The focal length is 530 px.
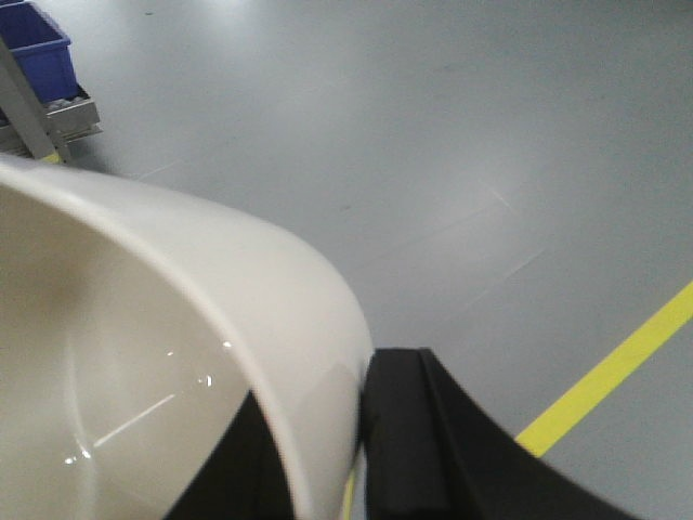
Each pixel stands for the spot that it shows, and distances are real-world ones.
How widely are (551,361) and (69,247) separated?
4.100 feet

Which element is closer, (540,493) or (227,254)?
(540,493)

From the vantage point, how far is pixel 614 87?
6.213ft

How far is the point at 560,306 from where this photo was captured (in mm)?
1226

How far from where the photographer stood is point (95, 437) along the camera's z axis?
0.572 ft

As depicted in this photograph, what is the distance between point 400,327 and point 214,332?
1.23m

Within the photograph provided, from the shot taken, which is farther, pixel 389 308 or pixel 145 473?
pixel 389 308

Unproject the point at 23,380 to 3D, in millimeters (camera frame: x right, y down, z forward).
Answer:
(-102, 43, 171)

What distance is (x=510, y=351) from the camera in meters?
1.23

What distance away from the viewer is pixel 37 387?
0.17 m

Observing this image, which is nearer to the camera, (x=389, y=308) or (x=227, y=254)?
(x=227, y=254)

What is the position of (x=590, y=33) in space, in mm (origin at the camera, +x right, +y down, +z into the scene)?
(1058, -917, 2358)

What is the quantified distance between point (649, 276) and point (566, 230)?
0.35 metres

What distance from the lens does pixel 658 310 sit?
5.089ft

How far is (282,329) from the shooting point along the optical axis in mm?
105

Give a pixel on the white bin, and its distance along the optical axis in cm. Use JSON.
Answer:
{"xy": [153, 314], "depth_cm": 17.1}

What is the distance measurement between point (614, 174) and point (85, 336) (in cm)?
154.6

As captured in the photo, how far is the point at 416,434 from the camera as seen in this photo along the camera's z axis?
0.314ft
